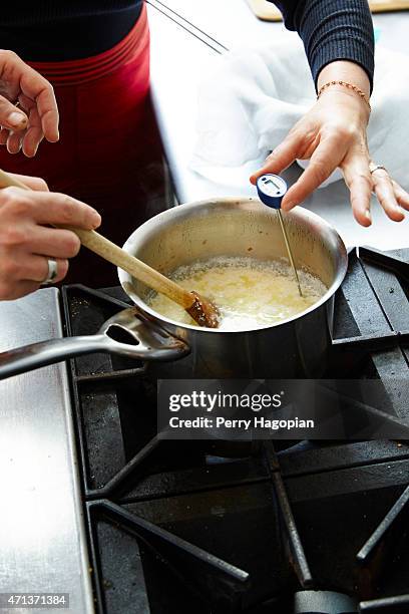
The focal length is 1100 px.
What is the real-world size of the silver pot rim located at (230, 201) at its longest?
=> I'd put the silver pot rim located at (230, 201) at 0.204 meters.
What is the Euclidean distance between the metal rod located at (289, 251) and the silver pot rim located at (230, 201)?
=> ~0.072 meters
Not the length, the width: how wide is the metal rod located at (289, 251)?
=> About 0.004 meters, judging by the image.
